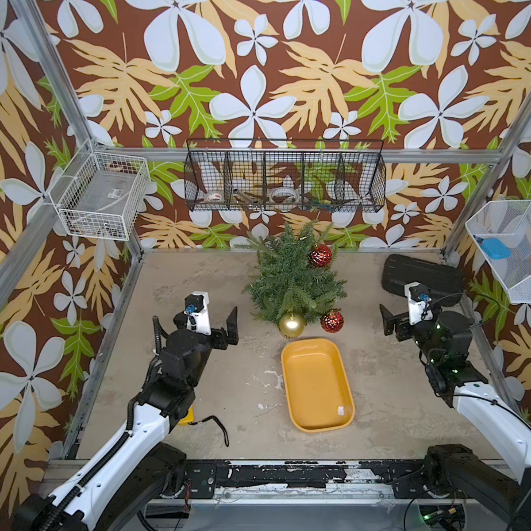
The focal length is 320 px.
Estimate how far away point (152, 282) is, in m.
1.135
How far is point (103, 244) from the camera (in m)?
1.047
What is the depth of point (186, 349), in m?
0.575
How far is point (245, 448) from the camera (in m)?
0.806
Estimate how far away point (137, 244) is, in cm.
122.5
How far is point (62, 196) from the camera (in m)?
0.777
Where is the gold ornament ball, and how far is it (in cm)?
(291, 324), 73.0 cm
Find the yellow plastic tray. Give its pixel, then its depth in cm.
(320, 400), 85.8 cm
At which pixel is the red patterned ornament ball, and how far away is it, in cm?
(320, 255), 73.5 cm
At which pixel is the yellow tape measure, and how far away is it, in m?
(225, 437), 0.816 m
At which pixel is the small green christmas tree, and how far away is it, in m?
(283, 278), 0.782 m
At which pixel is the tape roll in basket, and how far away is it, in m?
(290, 194), 0.995 m
